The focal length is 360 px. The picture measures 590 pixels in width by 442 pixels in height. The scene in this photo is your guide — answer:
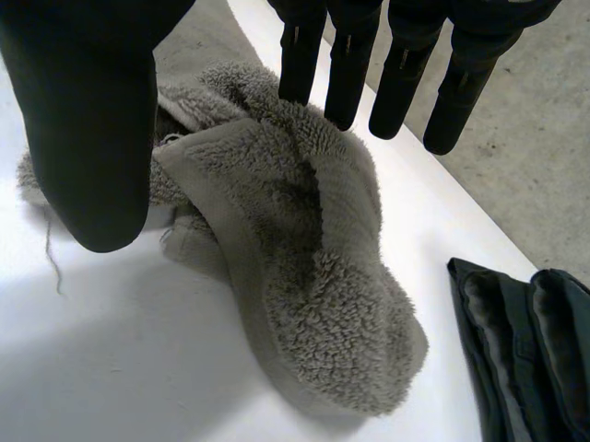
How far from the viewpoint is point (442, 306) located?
0.290 m

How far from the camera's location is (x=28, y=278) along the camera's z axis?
0.126 m

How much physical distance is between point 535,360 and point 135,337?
0.246m

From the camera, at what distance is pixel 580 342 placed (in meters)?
0.217

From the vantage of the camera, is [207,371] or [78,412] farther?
[207,371]

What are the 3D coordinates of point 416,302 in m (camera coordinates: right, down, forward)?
(0.093, 0.063, 0.271)

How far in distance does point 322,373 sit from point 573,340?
0.191 metres

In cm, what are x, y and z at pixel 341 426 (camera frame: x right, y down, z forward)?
(2.2, 9.3, 16.1)

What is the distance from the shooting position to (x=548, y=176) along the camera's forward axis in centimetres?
54.4

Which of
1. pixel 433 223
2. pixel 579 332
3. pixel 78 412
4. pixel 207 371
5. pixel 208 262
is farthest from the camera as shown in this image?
pixel 433 223

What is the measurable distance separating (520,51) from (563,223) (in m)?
0.269

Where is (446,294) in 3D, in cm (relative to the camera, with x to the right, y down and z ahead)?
(13.1, 6.5, 30.7)

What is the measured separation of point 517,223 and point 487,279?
35.9cm

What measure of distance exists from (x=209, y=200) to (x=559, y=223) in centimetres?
58.1

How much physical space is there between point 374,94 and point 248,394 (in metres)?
0.642

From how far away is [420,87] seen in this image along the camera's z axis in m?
0.644

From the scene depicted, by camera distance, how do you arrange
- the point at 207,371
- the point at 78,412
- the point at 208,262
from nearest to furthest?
the point at 78,412
the point at 207,371
the point at 208,262

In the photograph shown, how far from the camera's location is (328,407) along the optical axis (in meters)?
0.151

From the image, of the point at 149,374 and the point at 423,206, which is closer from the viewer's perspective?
the point at 149,374

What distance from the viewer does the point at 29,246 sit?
13.2cm

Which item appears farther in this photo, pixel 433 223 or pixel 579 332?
pixel 433 223

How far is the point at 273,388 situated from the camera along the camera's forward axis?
0.152 m

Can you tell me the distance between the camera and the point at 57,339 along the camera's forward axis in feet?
0.392
